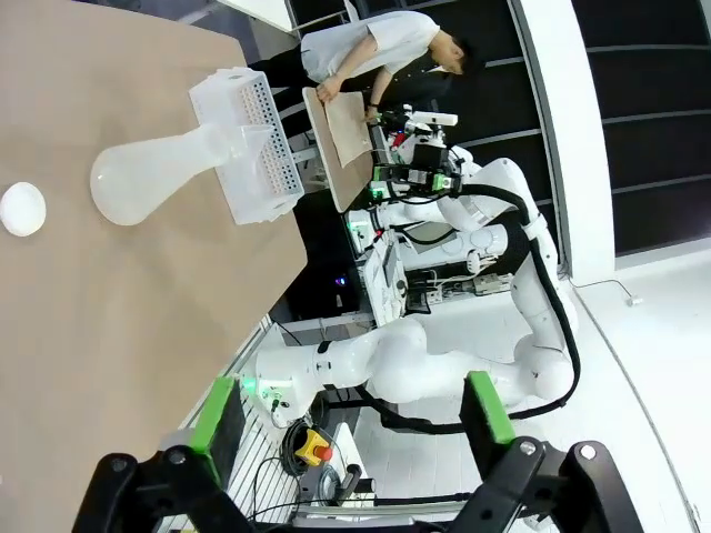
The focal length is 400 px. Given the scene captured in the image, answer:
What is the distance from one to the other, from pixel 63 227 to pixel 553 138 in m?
4.92

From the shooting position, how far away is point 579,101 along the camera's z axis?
3.85 meters

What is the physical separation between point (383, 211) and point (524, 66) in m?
3.61

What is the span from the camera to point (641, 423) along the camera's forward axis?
243.7cm

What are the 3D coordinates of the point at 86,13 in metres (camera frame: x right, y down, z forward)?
(-0.366, -0.356, 0.375)

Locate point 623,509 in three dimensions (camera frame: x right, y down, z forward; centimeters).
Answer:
(6.8, 5.9, 7.1)

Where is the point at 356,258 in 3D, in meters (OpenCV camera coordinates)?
(0.013, -0.077, 2.004)

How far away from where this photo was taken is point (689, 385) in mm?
2499

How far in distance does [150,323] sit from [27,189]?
23.2cm

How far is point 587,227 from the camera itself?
4.47 metres

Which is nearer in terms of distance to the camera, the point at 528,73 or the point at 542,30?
the point at 542,30

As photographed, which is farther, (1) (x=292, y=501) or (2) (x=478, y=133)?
(2) (x=478, y=133)

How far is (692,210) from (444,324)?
3.90 m

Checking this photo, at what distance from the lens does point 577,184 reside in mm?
4282

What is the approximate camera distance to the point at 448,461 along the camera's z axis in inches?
111.37

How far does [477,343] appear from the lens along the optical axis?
410.9cm

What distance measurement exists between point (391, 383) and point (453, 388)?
0.450 ft

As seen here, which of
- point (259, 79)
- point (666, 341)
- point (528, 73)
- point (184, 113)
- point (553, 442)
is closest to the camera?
point (184, 113)

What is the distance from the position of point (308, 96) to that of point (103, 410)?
5.331 feet

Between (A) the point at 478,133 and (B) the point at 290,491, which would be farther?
(A) the point at 478,133

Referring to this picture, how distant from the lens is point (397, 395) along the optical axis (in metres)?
0.79

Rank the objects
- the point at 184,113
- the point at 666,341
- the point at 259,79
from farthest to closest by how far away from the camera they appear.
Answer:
the point at 666,341
the point at 259,79
the point at 184,113

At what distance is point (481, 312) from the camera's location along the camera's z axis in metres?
4.60
